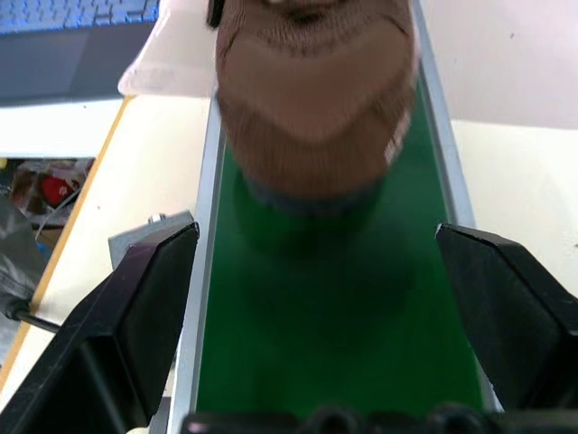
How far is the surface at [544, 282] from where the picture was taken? about 6.9 cm
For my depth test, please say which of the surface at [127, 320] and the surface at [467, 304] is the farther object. the surface at [467, 304]
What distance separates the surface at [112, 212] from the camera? about 21.3 cm
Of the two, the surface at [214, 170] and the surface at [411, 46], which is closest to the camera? the surface at [411, 46]
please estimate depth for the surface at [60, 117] about 33.1 cm
